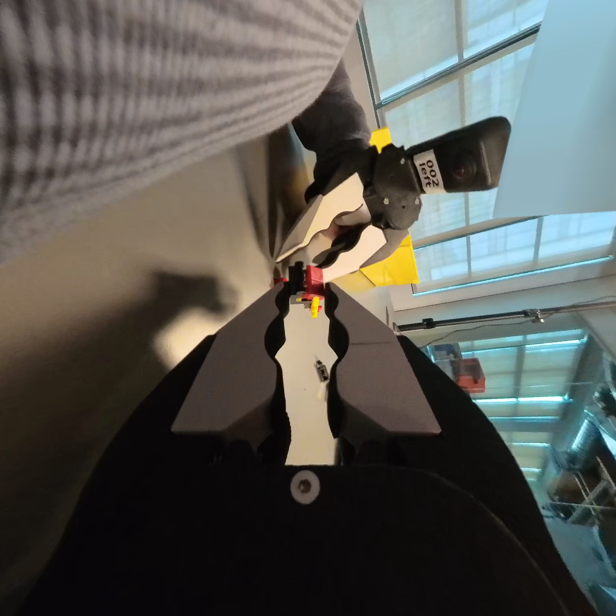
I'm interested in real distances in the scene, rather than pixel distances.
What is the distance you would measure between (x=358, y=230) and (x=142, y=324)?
18.8 cm

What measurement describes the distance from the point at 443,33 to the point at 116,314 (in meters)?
3.07

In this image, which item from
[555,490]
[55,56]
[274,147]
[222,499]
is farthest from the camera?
[555,490]

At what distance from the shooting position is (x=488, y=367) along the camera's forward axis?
170.17 inches

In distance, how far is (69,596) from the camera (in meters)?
0.04

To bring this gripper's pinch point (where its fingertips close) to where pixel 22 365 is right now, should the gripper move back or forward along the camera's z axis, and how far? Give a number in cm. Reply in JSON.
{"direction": "back", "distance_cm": 8.1}

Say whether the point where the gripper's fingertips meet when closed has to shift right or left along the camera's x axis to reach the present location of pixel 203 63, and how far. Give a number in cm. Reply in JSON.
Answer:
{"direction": "left", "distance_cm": 1.7}

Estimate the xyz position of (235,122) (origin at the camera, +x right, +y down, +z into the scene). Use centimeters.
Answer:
(-1.8, -4.5, 6.2)

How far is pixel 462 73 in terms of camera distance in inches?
83.54

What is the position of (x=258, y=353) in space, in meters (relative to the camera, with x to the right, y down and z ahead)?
(-0.017, 0.015, 0.087)

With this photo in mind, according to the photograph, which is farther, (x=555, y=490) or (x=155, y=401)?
(x=555, y=490)

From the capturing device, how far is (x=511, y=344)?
390.7cm

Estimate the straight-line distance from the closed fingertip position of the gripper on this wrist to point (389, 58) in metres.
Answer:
2.94

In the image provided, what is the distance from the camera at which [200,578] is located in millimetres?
40

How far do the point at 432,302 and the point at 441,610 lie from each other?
395.1 centimetres

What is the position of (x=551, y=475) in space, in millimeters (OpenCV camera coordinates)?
(4511, 3097, 4784)

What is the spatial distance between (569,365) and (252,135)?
5658 mm

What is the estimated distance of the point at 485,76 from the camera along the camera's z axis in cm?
212.0

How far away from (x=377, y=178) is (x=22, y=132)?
9.29 inches

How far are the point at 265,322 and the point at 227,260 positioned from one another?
0.07 metres

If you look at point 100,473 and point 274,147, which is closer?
point 100,473

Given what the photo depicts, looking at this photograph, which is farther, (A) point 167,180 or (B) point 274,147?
(B) point 274,147

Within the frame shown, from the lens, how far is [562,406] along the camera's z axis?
452.8 cm

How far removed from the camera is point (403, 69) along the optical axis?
2170mm

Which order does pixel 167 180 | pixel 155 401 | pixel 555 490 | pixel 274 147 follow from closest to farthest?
pixel 155 401 < pixel 167 180 < pixel 274 147 < pixel 555 490

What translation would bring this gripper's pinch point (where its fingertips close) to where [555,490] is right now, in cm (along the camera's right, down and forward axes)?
(447.7, 330.2, 451.5)

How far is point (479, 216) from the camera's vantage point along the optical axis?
283.5cm
